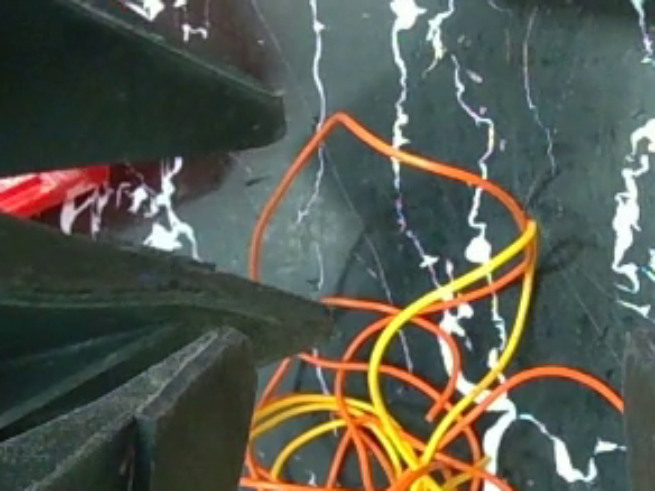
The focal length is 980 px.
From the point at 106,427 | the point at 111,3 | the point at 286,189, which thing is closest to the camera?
the point at 106,427

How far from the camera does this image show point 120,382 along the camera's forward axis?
0.188 m

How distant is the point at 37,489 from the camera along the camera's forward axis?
0.088 m

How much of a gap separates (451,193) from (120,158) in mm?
83

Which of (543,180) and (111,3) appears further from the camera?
(543,180)

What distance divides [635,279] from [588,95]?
0.154 ft

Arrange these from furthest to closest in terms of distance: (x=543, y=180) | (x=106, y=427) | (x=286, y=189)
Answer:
1. (x=286, y=189)
2. (x=543, y=180)
3. (x=106, y=427)

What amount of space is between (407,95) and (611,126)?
59 millimetres

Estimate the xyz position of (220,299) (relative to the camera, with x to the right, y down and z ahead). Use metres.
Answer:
(-0.019, 0.010, 0.189)

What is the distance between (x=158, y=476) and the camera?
4.32 inches

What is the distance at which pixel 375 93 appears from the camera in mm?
270

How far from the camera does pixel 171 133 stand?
243mm

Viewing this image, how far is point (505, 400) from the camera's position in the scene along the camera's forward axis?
0.245 metres

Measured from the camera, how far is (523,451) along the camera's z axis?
0.242m

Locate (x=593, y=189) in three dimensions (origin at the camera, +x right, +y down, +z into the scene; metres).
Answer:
(0.065, -0.014, 0.232)

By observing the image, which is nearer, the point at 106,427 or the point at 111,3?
the point at 106,427

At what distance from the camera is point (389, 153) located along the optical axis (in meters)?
0.266

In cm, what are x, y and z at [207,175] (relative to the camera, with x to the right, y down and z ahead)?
(-3.5, -2.1, 30.5)

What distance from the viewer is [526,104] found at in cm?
24.3

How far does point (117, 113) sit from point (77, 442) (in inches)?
5.66

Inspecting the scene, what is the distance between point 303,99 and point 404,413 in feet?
0.308

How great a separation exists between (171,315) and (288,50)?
0.125m
